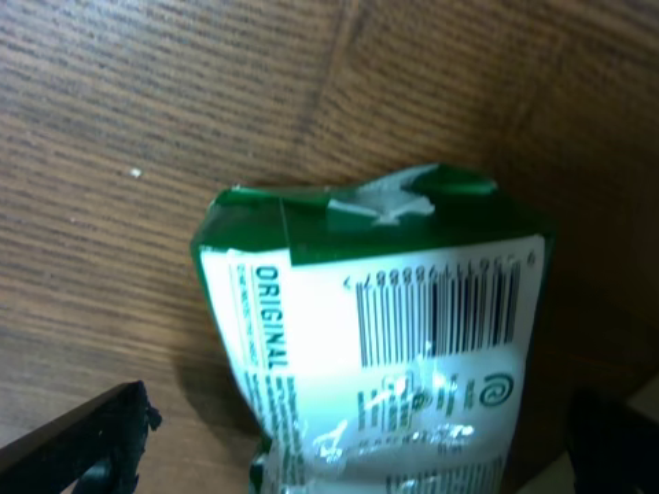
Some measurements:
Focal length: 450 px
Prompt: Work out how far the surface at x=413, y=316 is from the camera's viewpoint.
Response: That's 2.6 in.

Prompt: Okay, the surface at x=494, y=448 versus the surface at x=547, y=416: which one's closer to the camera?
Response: Should be the surface at x=494, y=448.

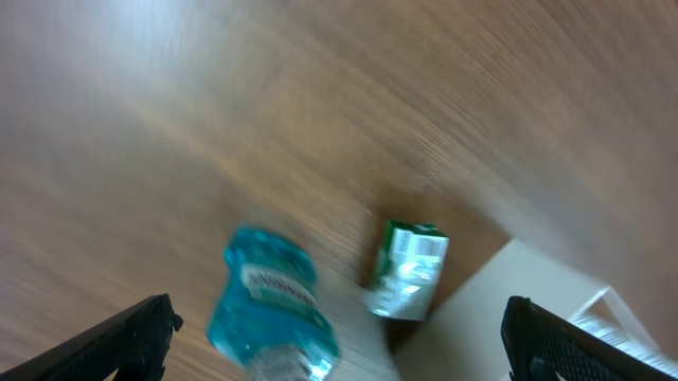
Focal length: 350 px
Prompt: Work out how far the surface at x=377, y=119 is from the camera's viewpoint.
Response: That's 11.7 in.

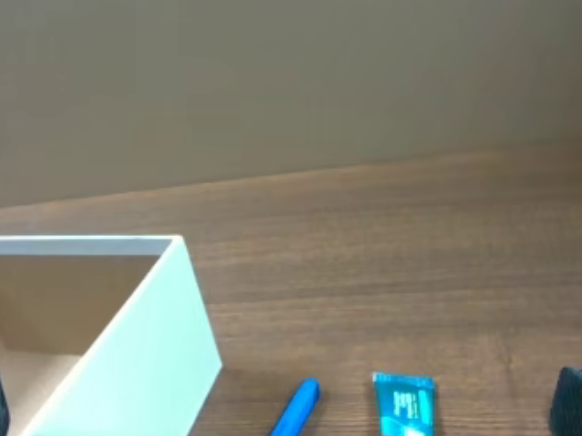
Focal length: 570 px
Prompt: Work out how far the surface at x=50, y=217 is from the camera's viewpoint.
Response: That's 25.6 in.

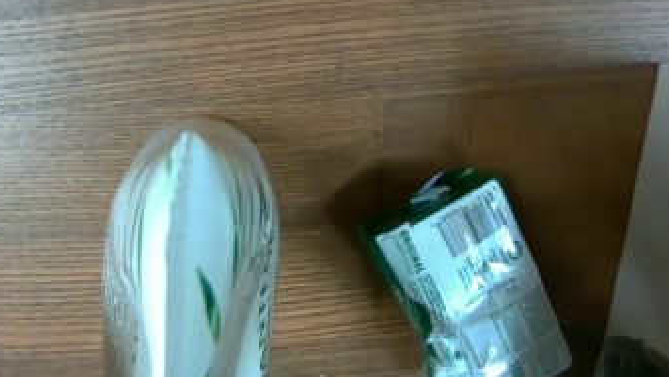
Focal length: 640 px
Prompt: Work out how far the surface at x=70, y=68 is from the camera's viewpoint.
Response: That's 9.4 in.

